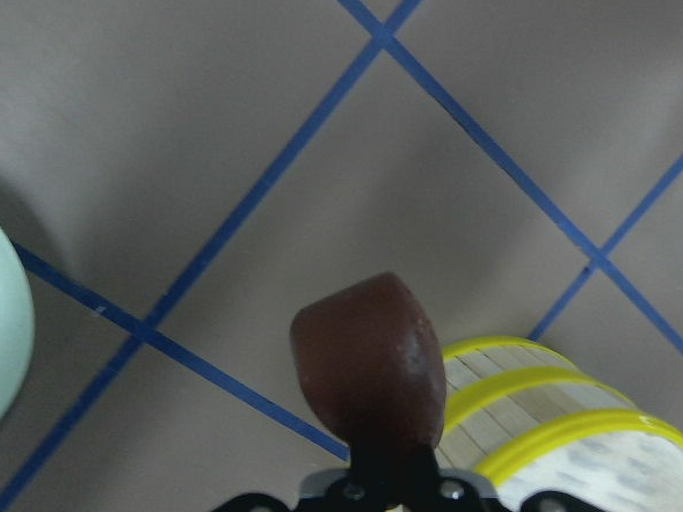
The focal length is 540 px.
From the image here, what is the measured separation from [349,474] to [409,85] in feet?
0.917

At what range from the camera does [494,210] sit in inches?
15.28

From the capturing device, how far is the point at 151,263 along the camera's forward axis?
331 millimetres

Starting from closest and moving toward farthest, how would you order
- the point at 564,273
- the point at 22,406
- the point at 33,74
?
the point at 33,74 < the point at 22,406 < the point at 564,273

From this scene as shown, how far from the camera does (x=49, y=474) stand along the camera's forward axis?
345 mm

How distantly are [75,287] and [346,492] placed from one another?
265 millimetres

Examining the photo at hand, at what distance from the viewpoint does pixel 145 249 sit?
32.8 cm

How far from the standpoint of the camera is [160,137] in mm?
315

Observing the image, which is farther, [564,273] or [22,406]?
[564,273]

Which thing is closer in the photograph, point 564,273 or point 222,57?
point 222,57

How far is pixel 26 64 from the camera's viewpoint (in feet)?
0.946

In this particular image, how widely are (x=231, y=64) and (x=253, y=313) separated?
157 millimetres

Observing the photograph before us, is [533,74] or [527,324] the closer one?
[533,74]

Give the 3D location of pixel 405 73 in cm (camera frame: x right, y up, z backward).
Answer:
(4.1, 11.8, -34.6)

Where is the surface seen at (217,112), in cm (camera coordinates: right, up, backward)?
(-7.4, 8.6, -32.1)

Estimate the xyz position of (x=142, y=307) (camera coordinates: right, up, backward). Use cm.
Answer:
(-12.4, -3.2, -33.6)

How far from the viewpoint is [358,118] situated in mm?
345

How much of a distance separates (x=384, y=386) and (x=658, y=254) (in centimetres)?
39.2

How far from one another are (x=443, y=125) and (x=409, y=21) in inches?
2.75

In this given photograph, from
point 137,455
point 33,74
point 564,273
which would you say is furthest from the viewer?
point 564,273

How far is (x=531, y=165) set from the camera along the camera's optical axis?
1.271 feet

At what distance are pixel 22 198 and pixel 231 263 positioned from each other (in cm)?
12.3

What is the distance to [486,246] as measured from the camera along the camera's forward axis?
0.393 metres
